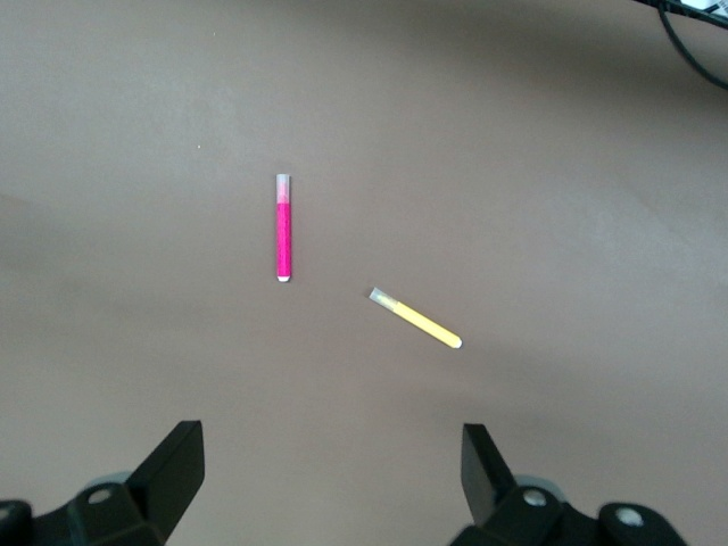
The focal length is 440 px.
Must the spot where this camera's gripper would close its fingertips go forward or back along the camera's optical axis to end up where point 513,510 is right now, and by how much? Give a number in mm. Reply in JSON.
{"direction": "back", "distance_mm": 63}

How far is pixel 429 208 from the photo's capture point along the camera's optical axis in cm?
55.1

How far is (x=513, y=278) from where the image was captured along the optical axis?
22.00 inches

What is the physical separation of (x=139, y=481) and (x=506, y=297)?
0.508 m

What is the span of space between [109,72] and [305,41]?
0.806 feet

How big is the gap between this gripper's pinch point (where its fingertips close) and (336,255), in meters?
0.406

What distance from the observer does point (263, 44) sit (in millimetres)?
533

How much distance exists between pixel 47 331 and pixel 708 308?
2.824 ft

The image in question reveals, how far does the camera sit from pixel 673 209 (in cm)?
54.6

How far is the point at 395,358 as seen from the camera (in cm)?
57.2

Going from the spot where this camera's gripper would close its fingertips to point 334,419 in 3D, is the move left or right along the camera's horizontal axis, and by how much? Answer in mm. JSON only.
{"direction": "left", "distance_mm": 31}

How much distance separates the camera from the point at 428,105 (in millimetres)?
538

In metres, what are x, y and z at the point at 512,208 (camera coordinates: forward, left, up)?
(0.549, -0.182, 0.083)

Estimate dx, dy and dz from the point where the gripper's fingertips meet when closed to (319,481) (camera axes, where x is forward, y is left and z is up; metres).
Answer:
(0.429, 0.054, -0.220)

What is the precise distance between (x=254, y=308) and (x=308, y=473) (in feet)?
0.774

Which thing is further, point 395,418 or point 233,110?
point 395,418

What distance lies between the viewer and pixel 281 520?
0.600 metres

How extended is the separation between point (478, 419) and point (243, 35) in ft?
1.863

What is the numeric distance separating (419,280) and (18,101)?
0.548 meters

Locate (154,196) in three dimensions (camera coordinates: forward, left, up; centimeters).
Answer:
(55.5, 27.0, 10.0)

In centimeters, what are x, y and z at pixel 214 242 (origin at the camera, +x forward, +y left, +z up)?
(56.0, 19.4, 4.1)

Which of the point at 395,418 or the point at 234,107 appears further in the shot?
the point at 395,418

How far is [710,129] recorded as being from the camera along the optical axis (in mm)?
535

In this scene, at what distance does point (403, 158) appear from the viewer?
54.5 cm
